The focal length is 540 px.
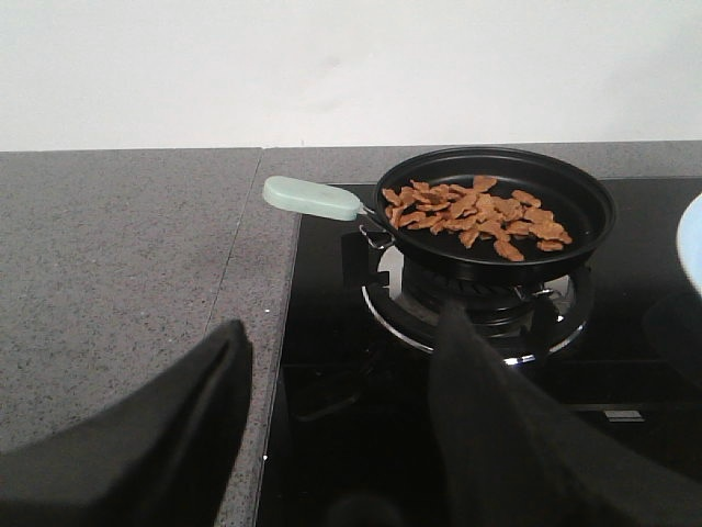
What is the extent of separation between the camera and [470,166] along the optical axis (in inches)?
17.99

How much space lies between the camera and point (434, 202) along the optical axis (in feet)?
1.349

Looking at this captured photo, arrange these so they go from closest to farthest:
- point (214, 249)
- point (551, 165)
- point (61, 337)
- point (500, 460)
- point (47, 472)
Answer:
point (47, 472), point (500, 460), point (61, 337), point (551, 165), point (214, 249)

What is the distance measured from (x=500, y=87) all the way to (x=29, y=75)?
1.775ft

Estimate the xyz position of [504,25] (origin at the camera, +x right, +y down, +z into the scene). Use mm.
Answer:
(164, -230, 583)

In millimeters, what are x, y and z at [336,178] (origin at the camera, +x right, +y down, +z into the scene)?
(-18, -68, 600)

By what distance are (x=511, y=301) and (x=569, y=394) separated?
0.230 feet

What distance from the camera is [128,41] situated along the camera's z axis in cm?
59.8

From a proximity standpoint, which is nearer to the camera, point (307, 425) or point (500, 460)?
point (500, 460)

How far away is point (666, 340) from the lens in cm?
38.7

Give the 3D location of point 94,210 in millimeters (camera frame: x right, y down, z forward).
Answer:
(-264, -30, 556)

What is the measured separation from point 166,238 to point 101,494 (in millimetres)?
477

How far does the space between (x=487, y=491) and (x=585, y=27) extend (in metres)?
0.606

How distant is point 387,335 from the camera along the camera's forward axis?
0.394m

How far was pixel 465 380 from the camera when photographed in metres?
0.107

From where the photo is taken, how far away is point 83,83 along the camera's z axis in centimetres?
62.6

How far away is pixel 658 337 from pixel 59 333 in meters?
0.442

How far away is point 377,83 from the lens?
622 millimetres

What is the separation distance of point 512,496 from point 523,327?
0.312 m

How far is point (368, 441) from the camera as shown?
324 millimetres

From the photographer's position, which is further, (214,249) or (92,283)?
(214,249)

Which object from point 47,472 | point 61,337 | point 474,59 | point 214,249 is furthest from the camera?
point 474,59

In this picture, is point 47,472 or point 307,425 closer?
point 47,472
